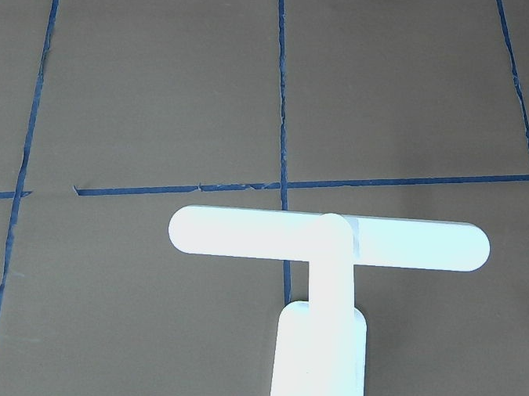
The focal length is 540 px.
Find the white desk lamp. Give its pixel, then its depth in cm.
(321, 343), 42.3 cm
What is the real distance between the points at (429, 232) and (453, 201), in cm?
39.0
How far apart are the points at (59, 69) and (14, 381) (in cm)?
46.9
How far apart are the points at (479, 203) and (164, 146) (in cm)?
50.0
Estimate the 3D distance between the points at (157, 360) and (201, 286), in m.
0.109
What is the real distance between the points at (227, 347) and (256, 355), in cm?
4.1
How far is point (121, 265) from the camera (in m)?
0.778
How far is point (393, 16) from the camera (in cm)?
97.3
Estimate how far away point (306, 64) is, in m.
0.923
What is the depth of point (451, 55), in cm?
94.4
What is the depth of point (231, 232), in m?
0.464
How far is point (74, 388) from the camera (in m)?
0.711
